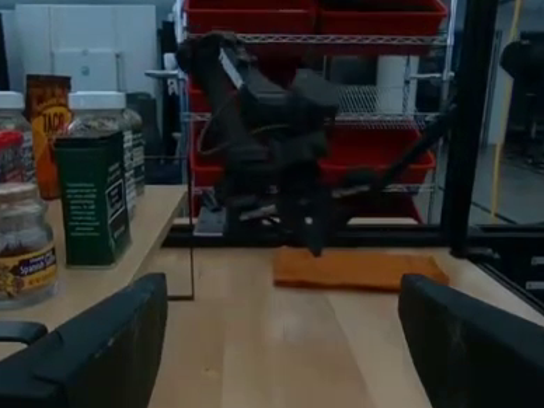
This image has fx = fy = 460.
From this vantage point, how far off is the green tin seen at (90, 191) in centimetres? 27.2 centimeters
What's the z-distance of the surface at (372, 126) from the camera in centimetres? 235.4 centimeters
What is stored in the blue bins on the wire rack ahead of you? The bins are red, not blue; their contents aren't visible.
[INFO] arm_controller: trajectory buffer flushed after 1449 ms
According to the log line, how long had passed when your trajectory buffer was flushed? 1449 ms
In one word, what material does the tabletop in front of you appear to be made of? Wood
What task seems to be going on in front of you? Unclear; possibly handling seasoning containers
